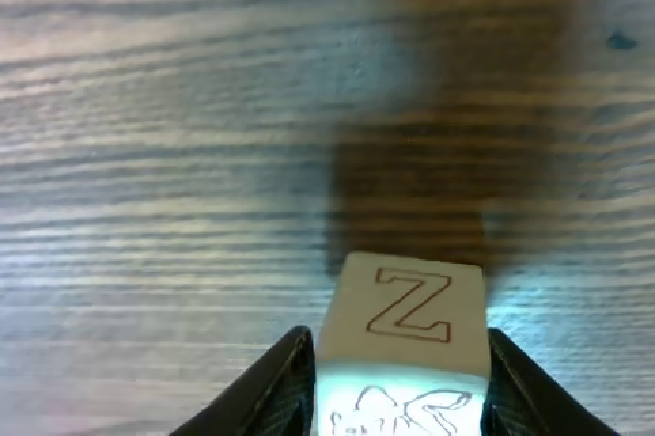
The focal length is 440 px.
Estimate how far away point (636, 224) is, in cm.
9.1
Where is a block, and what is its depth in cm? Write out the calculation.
Pixel: (404, 348)
Edges: (318, 344), (488, 344)
Size in the image = 488 − 318 = 170 px
True size ≈ 3.1 cm
Depth = focal length × true size / size in the image = 440 × 3.1 / 170 = 8.0 cm
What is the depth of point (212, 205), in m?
0.102
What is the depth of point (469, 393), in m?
0.075
